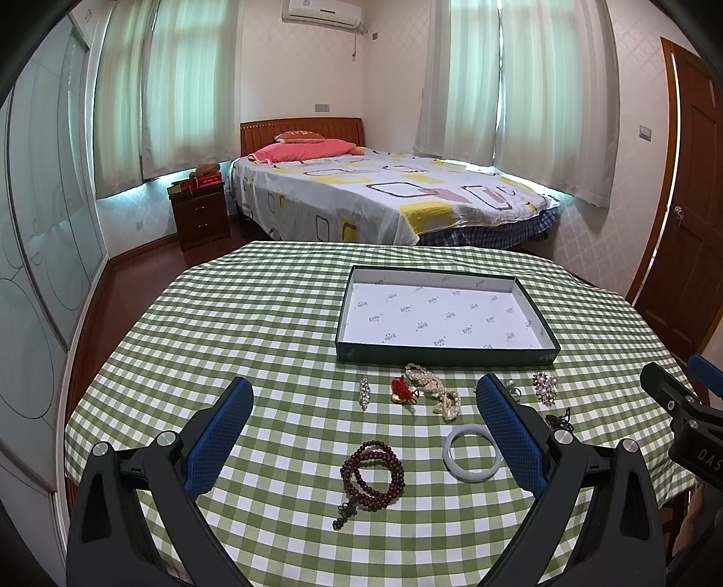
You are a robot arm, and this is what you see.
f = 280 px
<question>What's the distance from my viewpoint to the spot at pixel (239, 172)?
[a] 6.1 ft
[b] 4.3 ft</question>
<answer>a</answer>
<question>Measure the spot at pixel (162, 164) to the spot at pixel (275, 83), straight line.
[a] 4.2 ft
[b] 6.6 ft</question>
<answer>a</answer>
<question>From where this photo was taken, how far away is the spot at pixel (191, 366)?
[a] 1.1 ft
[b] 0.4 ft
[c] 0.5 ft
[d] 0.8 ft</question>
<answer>a</answer>
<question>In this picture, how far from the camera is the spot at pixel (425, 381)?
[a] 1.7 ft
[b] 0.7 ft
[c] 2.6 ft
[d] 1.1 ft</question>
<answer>d</answer>
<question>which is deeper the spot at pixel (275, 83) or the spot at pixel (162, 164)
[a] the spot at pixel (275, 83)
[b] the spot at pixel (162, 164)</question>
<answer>a</answer>
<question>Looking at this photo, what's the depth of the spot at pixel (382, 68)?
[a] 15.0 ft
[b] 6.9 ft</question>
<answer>b</answer>
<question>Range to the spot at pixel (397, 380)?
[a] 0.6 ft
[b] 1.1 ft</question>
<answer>b</answer>
